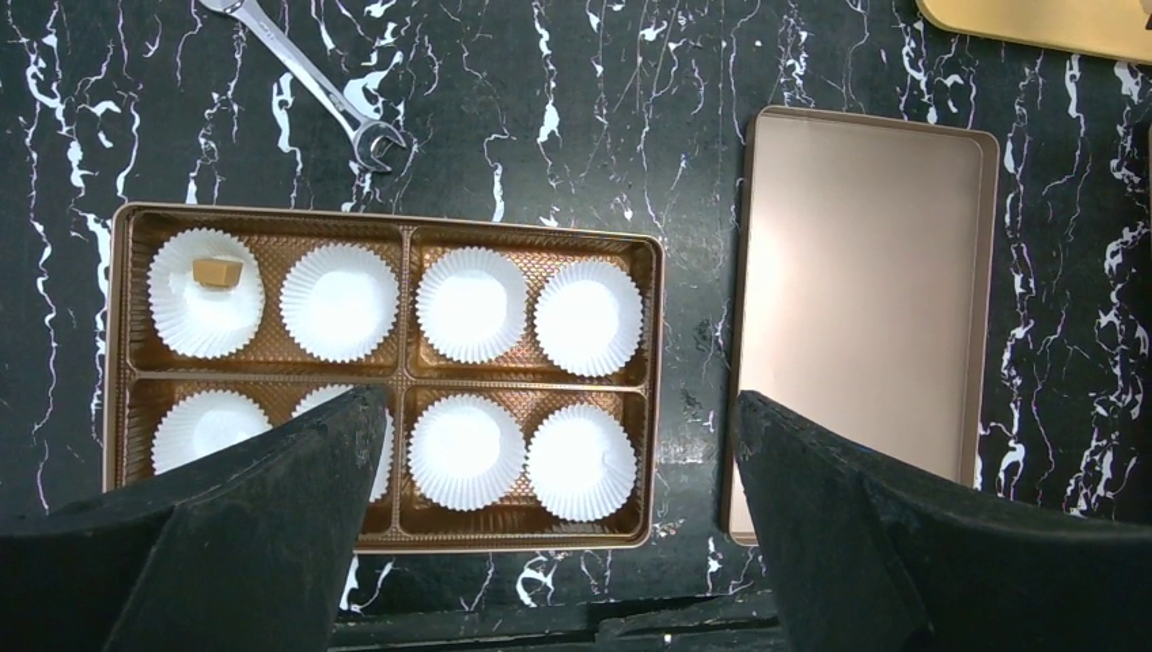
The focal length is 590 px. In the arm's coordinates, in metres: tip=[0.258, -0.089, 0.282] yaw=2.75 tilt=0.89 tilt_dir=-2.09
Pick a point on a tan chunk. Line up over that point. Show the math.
Tan chunk: pixel (213, 272)
Going straight down, the gripper lands at: (504, 359)
Gap right in the picture: about -0.179 m
Gap up in the picture: about 0.055 m
Picture right, in the arm's axes = (cos(yaw), sin(yaw)) = (cos(2.75), sin(2.75)) = (-0.924, 0.382)
Picture up, in the arm's axes = (-sin(yaw), cos(yaw)) = (-0.382, -0.924)
Move = gap right * picture right + gap up * picture up = -0.179 * (-0.924, 0.382) + 0.055 * (-0.382, -0.924) = (0.144, -0.119) m
Target = tip + move = (0.258, -0.089) + (0.144, -0.119) = (0.402, -0.208) m
Distance to move = sqrt(0.144^2 + (-0.119)^2) = 0.187 m
Lined up to begin with (within 0.02 m)? 0.187 >= 0.02, so no
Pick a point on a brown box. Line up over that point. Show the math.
Brown box: pixel (269, 370)
Going straight down, the gripper lands at: (504, 359)
Gap right in the picture: about -0.148 m
Gap up in the picture: about -0.007 m
Picture right, in the arm's axes = (cos(yaw), sin(yaw)) = (cos(2.75), sin(2.75)) = (-0.924, 0.382)
Picture up, in the arm's axes = (-sin(yaw), cos(yaw)) = (-0.382, -0.924)
Move = gap right * picture right + gap up * picture up = -0.148 * (-0.924, 0.382) + (-0.007) * (-0.382, -0.924) = (0.139, -0.050) m
Target = tip + move = (0.258, -0.089) + (0.139, -0.050) = (0.397, -0.139) m
Distance to move = sqrt(0.139^2 + (-0.050)^2) = 0.148 m
Lined up to begin with (within 0.02 m)? 0.148 >= 0.02, so no
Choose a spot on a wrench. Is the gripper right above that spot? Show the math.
Wrench: pixel (370, 132)
Going straight down, the gripper lands at: (504, 359)
Gap right in the picture: about -0.090 m
Gap up in the picture: about 0.152 m
Picture right, in the arm's axes = (cos(yaw), sin(yaw)) = (cos(2.75), sin(2.75)) = (-0.924, 0.382)
Picture up, in the arm's axes = (-sin(yaw), cos(yaw)) = (-0.382, -0.924)
Move = gap right * picture right + gap up * picture up = -0.090 * (-0.924, 0.382) + 0.152 * (-0.382, -0.924) = (0.025, -0.175) m
Target = tip + move = (0.258, -0.089) + (0.025, -0.175) = (0.283, -0.264) m
Distance to move = sqrt(0.025^2 + (-0.175)^2) = 0.177 m
Lined up (within 0.02 m)? 0.177 >= 0.02, so no
